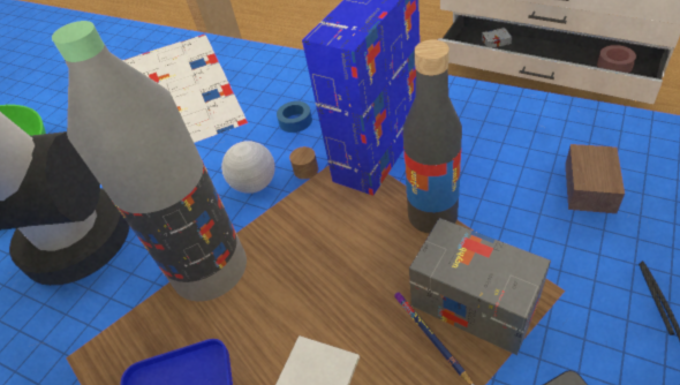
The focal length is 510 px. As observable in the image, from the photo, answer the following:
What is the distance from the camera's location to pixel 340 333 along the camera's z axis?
533 mm

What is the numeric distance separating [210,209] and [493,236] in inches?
12.36

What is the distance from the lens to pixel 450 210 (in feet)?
1.883

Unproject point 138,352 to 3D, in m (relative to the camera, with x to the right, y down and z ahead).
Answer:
(-0.209, 0.166, 0.552)

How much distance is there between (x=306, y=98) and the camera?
802mm

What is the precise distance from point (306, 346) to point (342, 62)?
0.286 metres

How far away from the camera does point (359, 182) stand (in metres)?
0.645

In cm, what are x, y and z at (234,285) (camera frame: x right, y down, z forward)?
(-11.8, 10.4, 58.9)

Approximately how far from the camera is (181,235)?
1.635ft

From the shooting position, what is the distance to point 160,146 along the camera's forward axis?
0.430 m

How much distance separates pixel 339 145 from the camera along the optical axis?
0.611 metres

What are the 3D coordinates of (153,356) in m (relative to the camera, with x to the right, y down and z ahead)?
(-0.186, 0.165, 0.532)

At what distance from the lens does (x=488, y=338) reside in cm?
49.8

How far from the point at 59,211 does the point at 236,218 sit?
0.195 metres

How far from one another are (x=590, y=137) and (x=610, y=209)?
12.9cm

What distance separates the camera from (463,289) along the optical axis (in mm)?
463
